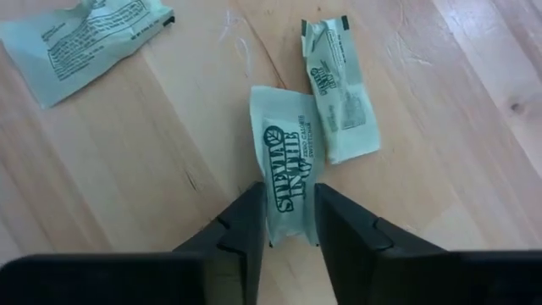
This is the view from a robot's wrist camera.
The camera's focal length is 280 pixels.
the pale green-and-white wrapper @ x=286, y=128 z-depth (inches):
4.2
approx. length of the pale green-and-white wrapper @ x=286, y=128 (inches):
2.2
